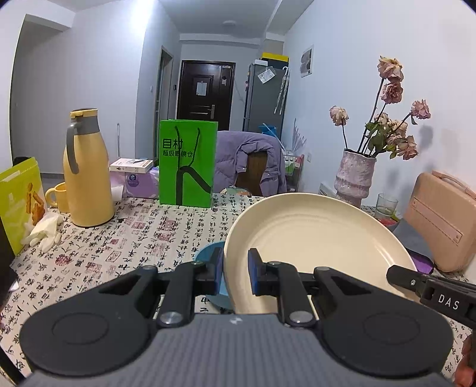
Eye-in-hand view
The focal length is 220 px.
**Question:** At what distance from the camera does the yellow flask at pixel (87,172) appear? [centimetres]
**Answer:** 47.5 centimetres.

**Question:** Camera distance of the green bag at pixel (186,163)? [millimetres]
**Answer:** 675 millimetres.

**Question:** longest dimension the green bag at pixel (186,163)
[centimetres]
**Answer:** 27.6 centimetres.

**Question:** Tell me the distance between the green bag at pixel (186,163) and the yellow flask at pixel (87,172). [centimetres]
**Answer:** 30.5 centimetres.

